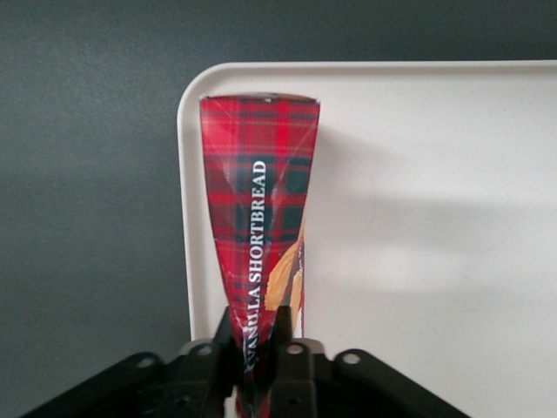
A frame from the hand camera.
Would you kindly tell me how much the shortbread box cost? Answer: Sorry, the photo can't show that.
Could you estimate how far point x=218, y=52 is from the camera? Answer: 0.205 m.
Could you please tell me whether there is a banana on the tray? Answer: No, there isn't.
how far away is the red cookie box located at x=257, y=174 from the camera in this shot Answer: 0.110 m.
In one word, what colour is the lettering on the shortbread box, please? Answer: White
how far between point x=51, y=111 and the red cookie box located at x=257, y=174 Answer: 0.177 m.
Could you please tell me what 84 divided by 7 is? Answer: It is 12.
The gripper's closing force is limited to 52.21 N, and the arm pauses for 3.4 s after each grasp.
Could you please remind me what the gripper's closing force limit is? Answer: The gripper's closing force is limited to 52.21 N.
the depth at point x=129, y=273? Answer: 0.230 m.
